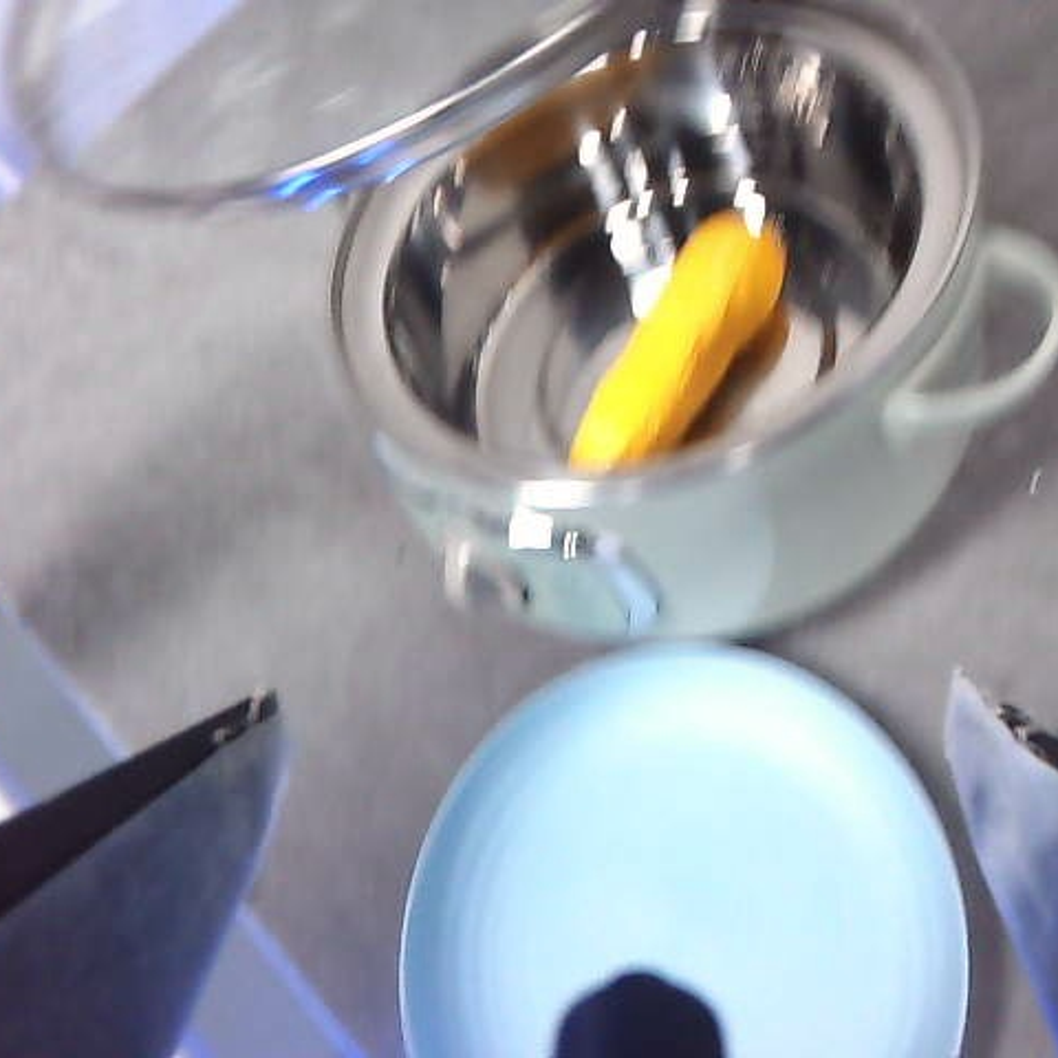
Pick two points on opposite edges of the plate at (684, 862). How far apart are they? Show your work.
Actual size ≈ 19.7 cm
Edges: (419, 851), (951, 851)
Apparent size = 951 - 419 = 532 px
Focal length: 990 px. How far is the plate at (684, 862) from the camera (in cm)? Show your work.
Depth = focal length · actual size / apparent size = 990 · 19.7 / 532 = 36.7 cm
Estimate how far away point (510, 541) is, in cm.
33.7
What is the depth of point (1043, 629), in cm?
38.0
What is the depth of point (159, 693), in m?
0.482
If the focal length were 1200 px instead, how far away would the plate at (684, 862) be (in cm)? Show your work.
Depth = focal length · actual size / apparent size = 1200 · 19.7 / 532 = 44.4 cm
